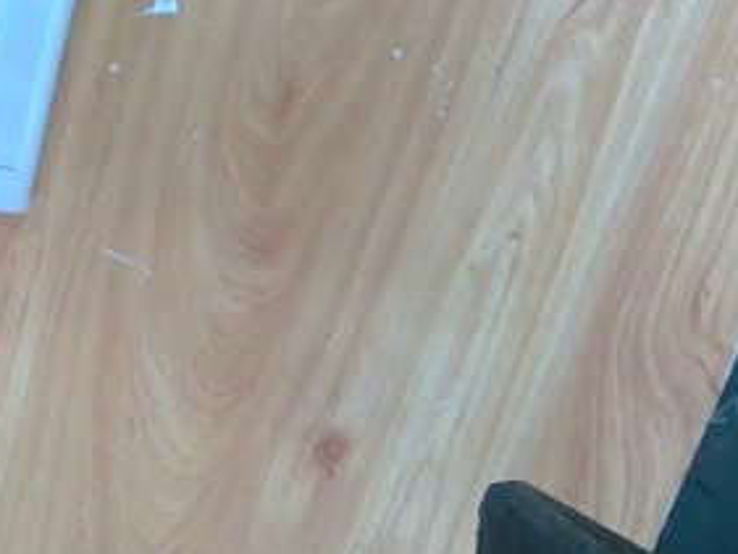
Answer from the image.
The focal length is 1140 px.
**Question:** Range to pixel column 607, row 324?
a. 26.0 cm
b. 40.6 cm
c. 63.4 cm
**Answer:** b

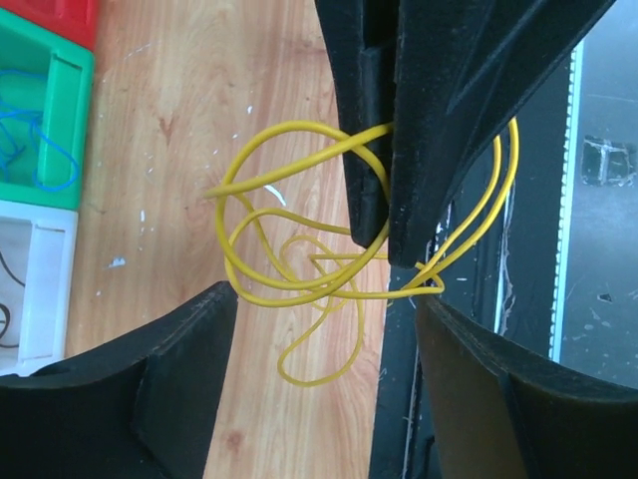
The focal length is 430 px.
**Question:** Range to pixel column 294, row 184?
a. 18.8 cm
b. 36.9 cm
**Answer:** b

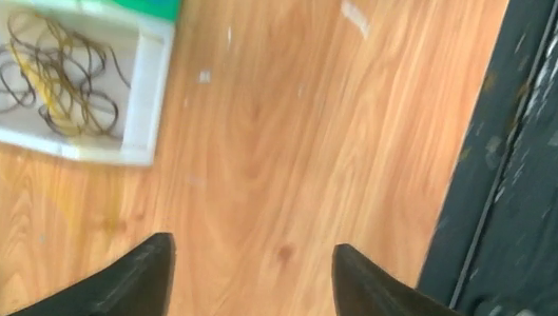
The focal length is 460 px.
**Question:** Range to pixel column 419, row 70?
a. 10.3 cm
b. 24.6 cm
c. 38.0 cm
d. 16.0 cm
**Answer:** c

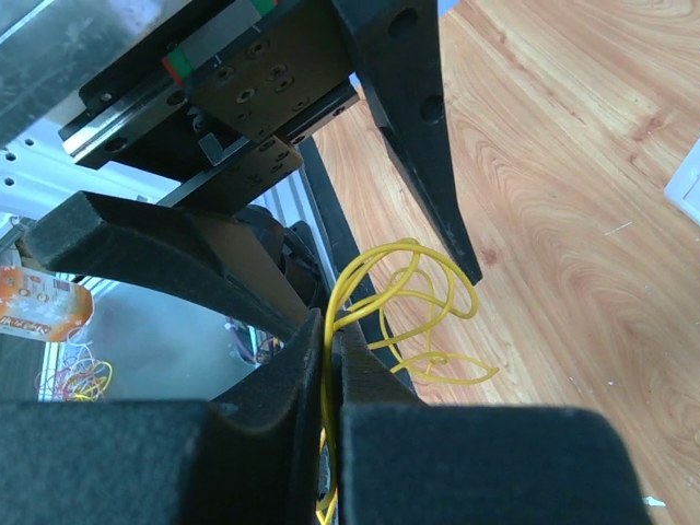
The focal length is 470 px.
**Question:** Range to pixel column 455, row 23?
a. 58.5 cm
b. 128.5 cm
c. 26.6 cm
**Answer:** a

